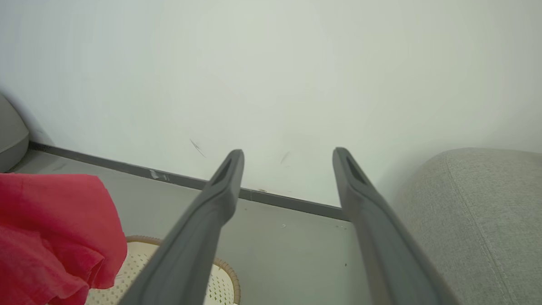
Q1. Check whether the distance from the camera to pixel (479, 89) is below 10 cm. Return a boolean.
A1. False

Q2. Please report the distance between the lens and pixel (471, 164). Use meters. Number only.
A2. 0.296

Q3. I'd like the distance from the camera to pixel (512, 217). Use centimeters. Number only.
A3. 21.7

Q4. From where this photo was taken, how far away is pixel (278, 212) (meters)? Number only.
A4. 0.651

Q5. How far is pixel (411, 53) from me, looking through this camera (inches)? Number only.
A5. 13.2

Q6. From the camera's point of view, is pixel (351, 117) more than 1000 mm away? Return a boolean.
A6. False

